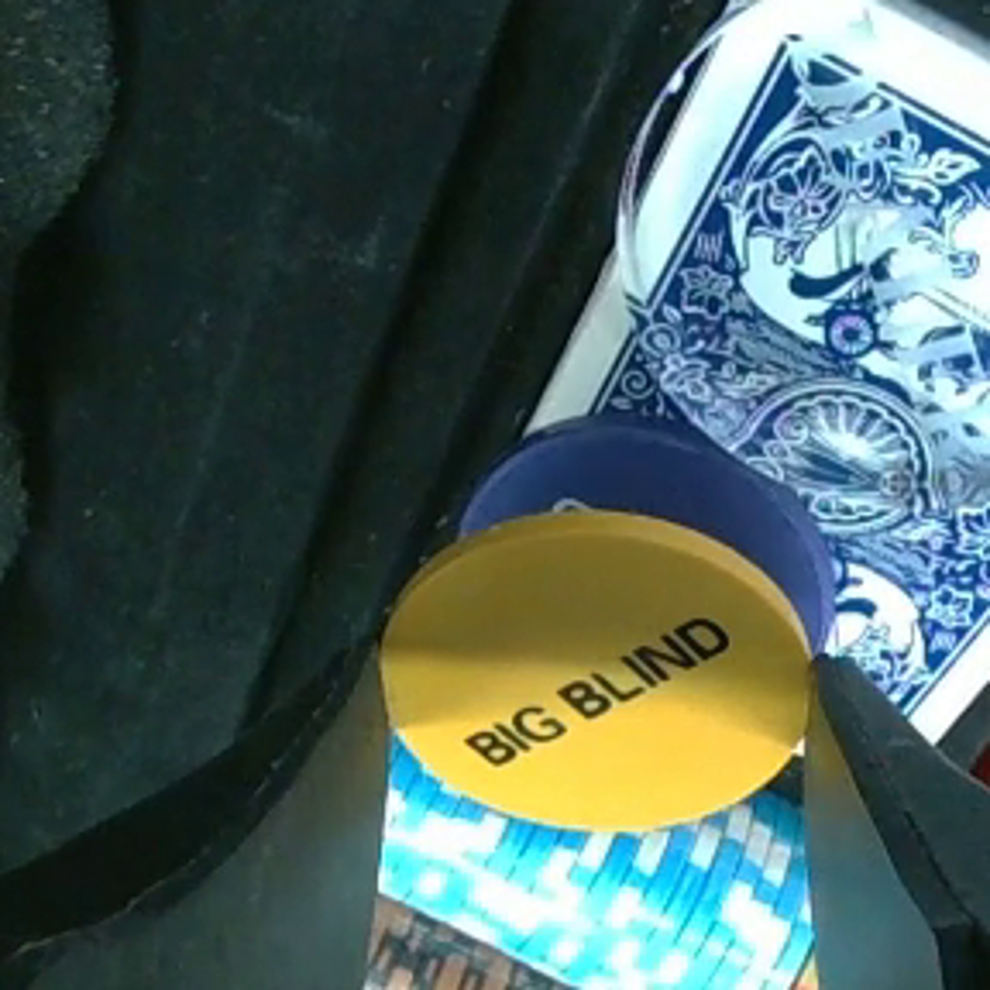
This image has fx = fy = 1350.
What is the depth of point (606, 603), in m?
0.140
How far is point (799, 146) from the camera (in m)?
0.131
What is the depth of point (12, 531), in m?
0.143
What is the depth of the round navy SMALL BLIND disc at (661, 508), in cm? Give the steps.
Actual size ≈ 4.1 cm
Edge pixels: (502, 457), (832, 564)
Size in the image = √((832 − 502)² + (564 − 457)²) = 347 px
Distance from the camera = focal length × actual size ÷ size in the image = 1350 × 4.1 ÷ 347 = 16.0 cm
